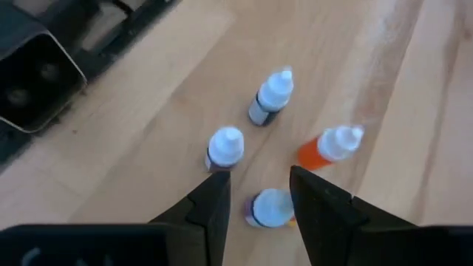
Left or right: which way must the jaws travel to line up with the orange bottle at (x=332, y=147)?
right
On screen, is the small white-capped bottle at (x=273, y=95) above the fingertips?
yes
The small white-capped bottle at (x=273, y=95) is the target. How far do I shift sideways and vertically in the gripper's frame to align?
9 mm right, 29 mm up
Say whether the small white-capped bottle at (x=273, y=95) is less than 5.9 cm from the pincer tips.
yes
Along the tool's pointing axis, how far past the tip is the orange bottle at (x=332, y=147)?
22 mm
